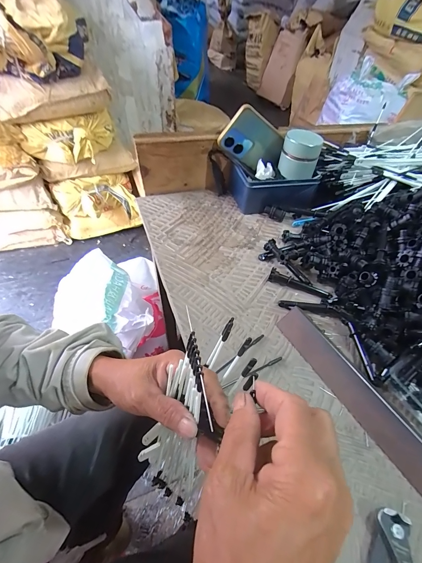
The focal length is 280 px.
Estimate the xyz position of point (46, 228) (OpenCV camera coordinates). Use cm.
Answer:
(-87.7, -27.5, 162.2)

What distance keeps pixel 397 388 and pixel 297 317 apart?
0.141m

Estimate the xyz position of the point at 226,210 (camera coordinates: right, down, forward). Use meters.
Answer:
(0.031, -0.128, 0.532)

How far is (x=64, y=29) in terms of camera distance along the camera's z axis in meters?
1.181

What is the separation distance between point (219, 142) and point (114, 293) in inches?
16.00

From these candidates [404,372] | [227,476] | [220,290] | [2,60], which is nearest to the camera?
[227,476]

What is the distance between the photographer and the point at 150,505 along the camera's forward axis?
0.841 meters

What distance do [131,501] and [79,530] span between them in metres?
0.459

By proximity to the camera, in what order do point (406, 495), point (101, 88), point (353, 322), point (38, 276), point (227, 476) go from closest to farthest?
point (227, 476) → point (406, 495) → point (353, 322) → point (101, 88) → point (38, 276)

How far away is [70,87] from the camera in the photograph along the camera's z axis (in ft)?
4.252

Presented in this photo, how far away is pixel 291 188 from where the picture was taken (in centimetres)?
52.4

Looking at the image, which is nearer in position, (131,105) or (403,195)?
(403,195)

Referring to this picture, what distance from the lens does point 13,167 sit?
138.4 centimetres

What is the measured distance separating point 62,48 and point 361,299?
4.875 ft

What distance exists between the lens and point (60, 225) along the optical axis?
165.1cm

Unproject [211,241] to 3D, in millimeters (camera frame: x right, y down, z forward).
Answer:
(3, -62, 468)

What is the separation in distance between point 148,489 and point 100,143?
1.570m

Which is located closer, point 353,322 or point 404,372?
point 404,372

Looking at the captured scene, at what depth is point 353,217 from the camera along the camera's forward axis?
1.543 ft

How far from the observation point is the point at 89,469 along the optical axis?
44.7cm

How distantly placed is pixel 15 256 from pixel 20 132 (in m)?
0.613

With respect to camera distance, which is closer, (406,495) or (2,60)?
(406,495)

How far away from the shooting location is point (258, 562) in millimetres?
91
